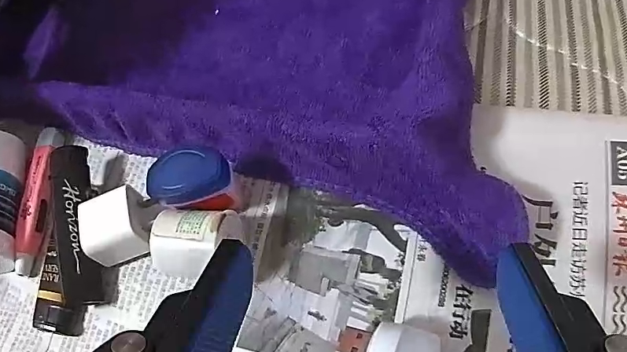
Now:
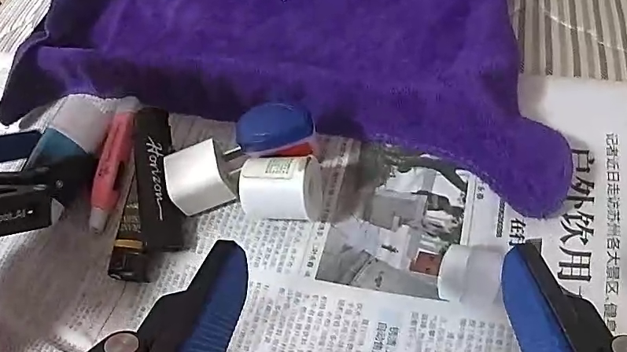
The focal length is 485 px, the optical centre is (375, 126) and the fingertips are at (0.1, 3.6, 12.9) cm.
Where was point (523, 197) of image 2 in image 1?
[470, 261]
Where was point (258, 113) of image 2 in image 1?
[170, 162]
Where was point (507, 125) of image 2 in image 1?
[452, 175]
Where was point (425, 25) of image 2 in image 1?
[370, 43]
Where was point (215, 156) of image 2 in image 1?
[129, 206]
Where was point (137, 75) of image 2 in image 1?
[62, 104]
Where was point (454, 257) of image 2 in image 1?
[385, 335]
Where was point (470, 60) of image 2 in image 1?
[412, 93]
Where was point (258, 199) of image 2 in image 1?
[169, 260]
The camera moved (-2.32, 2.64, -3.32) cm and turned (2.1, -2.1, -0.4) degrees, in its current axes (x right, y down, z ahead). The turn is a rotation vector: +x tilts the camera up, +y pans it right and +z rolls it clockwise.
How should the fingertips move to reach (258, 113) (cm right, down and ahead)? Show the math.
In image 1: (170, 162)
Lens distortion: too large to triangulate
Estimated depth ≈ 21.9 cm
Right of the camera = (x − centre x) × depth / focal length = (258 − 375) × 21.9 / 485 = -5.3 cm
Down from the camera = (y − centre y) × depth / focal length = (113 − 126) × 21.9 / 485 = -0.6 cm
Offset = (right, down, depth) − fingertips = (-5.3, -0.6, 21.9) − (0.1, 3.6, 12.9) = (-5.4, -4.2, 9.0) cm
Would the fingertips close on that exact spot? no
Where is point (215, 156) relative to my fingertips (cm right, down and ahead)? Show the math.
In image 1: (129, 206)
Lens distortion: too large to triangulate
Estimated depth ≈ 22.2 cm
Right of the camera ≈ -7.6 cm
Down from the camera ≈ 1.5 cm
Offset = (right, down, depth) − fingertips = (-7.6, 1.5, 22.2) − (0.1, 3.6, 12.9) = (-7.7, -2.1, 9.3) cm
Would the fingertips close on that exact spot? no
